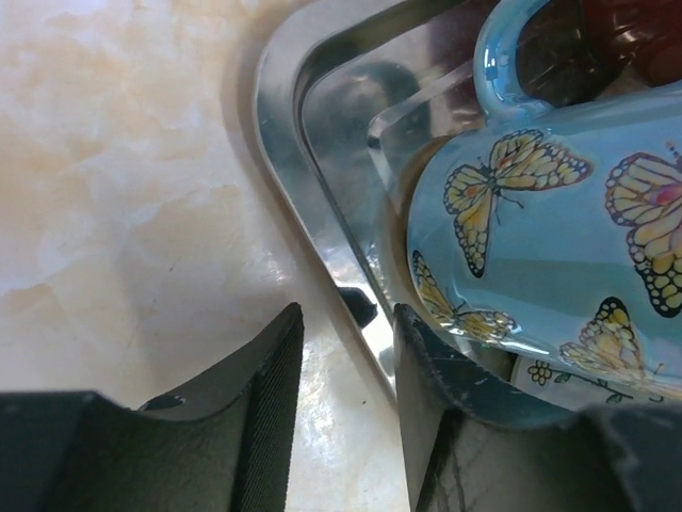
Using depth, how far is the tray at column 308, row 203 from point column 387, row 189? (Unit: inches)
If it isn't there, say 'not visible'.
1.3
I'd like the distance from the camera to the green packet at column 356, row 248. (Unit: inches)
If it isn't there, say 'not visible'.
not visible
